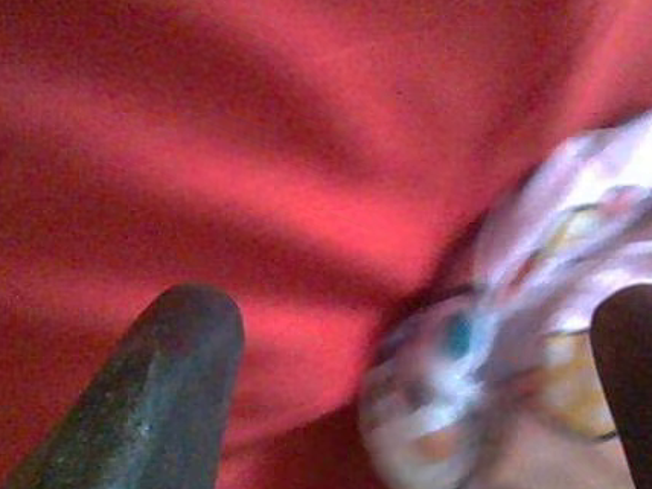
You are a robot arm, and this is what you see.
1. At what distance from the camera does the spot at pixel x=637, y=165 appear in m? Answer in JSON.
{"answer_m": 0.380}
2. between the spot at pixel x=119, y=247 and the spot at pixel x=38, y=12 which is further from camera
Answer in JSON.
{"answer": "spot at pixel x=119, y=247"}
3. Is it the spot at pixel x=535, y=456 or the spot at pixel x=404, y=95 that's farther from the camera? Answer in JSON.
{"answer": "spot at pixel x=535, y=456"}
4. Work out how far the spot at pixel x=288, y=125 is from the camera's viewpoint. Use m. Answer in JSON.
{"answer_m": 0.153}
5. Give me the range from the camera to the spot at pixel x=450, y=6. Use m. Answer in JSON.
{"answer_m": 0.155}
